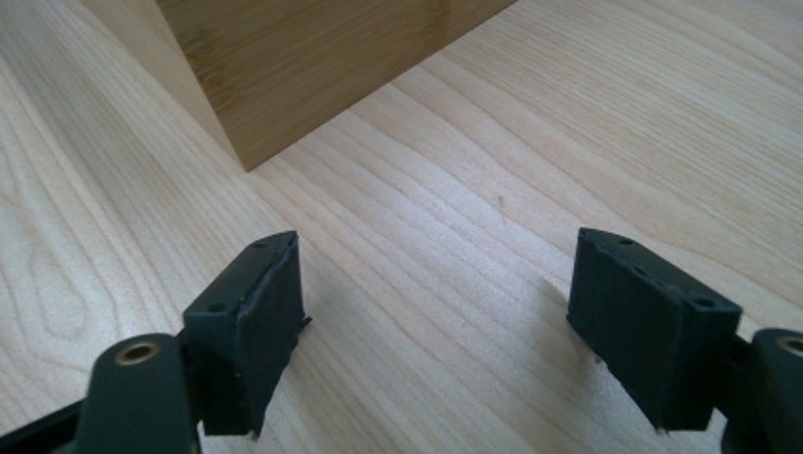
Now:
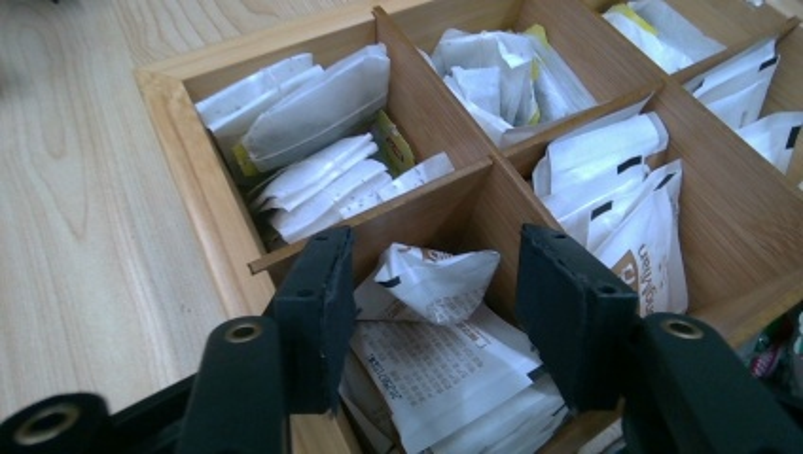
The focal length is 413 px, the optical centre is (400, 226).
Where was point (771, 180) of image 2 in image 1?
out of view
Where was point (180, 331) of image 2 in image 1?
out of view
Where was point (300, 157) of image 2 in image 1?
out of view
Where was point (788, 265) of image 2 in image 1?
out of view
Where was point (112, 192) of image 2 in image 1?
out of view
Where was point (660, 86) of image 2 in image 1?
out of view
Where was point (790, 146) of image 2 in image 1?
out of view
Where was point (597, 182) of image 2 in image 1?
out of view
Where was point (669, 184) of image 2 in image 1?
out of view
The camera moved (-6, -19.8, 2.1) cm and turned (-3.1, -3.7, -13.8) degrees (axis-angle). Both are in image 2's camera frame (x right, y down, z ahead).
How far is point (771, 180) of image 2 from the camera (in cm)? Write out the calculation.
In image 1: out of view, so can't triangulate
Depth ≈ 11.9 cm
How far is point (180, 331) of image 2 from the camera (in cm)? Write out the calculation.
In image 1: out of view, so can't triangulate
Depth ≈ 16.2 cm
